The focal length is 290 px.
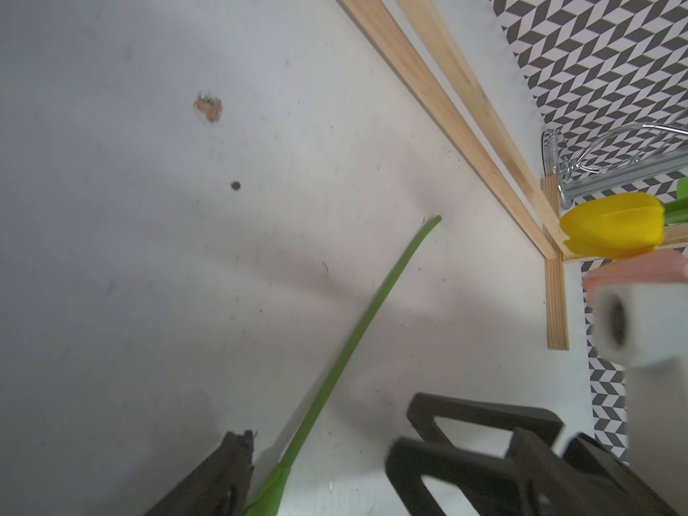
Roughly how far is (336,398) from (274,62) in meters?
0.158

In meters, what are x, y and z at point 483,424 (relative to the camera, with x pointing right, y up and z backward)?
(0.071, -0.080, -0.138)

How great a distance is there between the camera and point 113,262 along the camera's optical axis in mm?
96

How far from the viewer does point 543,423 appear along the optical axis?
0.130m

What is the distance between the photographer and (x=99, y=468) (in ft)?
0.280

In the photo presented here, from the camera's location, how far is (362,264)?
0.555 ft

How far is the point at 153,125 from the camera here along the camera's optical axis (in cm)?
11.0

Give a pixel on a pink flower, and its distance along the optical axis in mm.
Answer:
(639, 270), 116 mm

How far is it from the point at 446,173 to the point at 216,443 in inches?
9.67

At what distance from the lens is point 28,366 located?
0.267 ft

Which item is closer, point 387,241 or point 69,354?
point 69,354

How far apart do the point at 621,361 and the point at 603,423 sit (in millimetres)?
694

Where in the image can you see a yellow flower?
[612, 226]

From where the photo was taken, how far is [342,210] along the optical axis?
0.165 metres

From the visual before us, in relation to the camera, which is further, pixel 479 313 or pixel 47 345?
pixel 479 313

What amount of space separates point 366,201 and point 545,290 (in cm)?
38.5

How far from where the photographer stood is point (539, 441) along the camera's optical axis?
0.073 metres

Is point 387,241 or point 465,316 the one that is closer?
point 387,241

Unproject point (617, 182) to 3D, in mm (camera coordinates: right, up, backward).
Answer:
(648, 169, -647)
